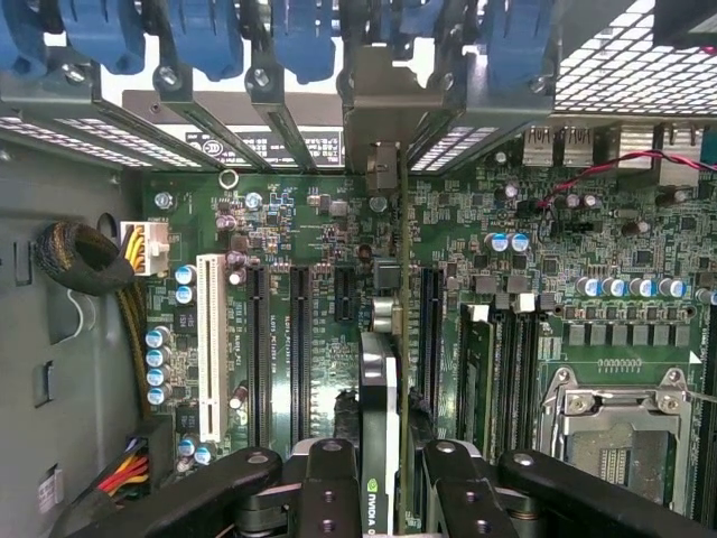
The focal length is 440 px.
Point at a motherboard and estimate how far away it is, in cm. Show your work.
Location: (558, 322)
Endpoints: (148, 310), (708, 346)
Size in pixels = sqrt((708 - 148)^2 + (346 - 310)^2) = 561 px
True size ≈ 27.4 cm
Depth = focal length * true size / size in pixels = 440 * 27.4 / 561 = 21.5 cm
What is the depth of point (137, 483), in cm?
18.7
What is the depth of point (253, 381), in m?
0.212
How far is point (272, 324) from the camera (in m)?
0.211
